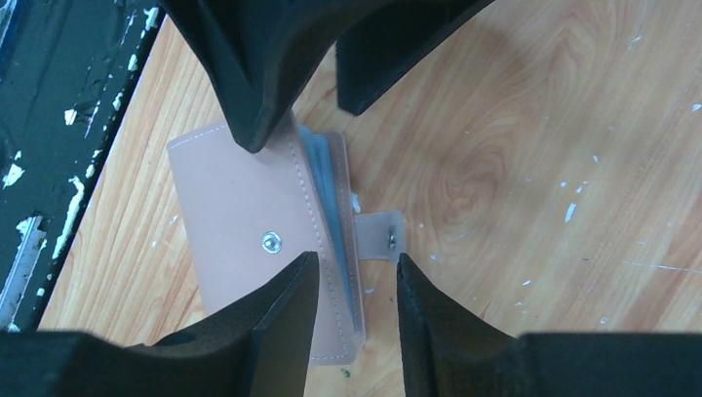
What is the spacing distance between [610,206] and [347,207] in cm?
12.1

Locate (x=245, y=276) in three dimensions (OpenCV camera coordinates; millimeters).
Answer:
(-45, 34, 182)

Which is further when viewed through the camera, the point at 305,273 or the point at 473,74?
the point at 473,74

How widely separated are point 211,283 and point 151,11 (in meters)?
0.13

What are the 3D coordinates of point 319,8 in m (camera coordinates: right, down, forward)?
(-0.005, -0.031, 0.069)

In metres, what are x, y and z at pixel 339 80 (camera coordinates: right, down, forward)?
(-0.004, -0.046, 0.166)

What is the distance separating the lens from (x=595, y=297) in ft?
0.62

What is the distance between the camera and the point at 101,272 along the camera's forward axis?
8.64 inches

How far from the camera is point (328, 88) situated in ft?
0.65

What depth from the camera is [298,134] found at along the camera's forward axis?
0.17 m

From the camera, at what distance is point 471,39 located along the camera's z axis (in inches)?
7.37

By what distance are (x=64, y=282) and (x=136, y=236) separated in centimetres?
4.8

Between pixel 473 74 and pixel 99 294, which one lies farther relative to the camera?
pixel 99 294

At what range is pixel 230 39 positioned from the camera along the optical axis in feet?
0.36

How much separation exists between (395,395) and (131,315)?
0.464 ft

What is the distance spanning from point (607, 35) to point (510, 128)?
57mm

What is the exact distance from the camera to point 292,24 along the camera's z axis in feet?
0.25

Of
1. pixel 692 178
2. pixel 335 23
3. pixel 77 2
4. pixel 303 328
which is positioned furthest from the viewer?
pixel 77 2

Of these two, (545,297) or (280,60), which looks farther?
(545,297)

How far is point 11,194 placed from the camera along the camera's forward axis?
22.2 centimetres

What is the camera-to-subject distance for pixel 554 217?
0.620ft

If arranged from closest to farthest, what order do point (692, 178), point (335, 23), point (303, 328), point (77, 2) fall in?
point (335, 23)
point (303, 328)
point (692, 178)
point (77, 2)
